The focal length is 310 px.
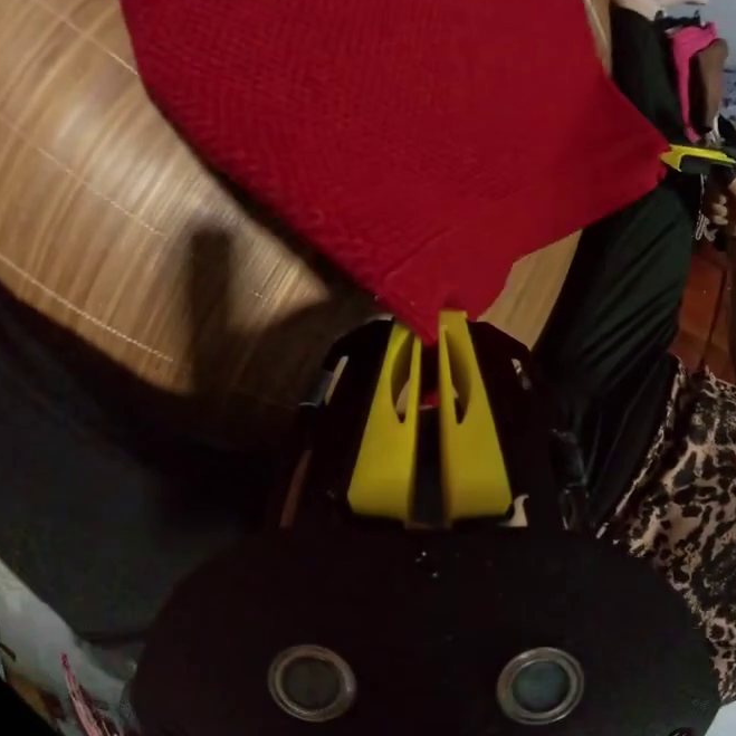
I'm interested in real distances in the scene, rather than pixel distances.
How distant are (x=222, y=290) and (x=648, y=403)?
0.53 meters

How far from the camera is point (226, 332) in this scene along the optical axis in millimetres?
216

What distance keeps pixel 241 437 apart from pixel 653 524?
0.54 m

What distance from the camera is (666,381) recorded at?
13.29 inches

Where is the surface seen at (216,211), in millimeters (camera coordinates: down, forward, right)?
(-96, 178, -103)

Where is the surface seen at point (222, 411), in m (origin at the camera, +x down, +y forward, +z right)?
(0.037, 0.239, -0.115)

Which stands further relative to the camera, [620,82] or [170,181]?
[620,82]

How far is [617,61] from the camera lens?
0.28 metres

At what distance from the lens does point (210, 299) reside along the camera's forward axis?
0.20 m

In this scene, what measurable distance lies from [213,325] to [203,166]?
0.346ft

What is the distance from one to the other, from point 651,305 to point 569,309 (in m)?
0.17

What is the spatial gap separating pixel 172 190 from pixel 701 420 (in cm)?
65.1

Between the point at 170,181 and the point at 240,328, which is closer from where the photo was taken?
the point at 170,181

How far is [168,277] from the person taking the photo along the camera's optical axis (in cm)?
18.0

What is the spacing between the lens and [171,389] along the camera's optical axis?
210 mm

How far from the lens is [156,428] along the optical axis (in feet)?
0.70

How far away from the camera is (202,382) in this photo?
22.2 cm

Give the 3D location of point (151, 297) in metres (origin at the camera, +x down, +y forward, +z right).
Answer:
(-0.039, 0.179, -0.144)

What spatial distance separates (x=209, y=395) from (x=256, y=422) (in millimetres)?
46

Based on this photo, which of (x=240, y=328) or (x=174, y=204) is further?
(x=240, y=328)

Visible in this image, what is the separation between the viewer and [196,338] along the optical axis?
0.21 m

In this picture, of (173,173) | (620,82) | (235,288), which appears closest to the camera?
(173,173)

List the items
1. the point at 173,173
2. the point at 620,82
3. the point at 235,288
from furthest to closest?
the point at 620,82, the point at 235,288, the point at 173,173
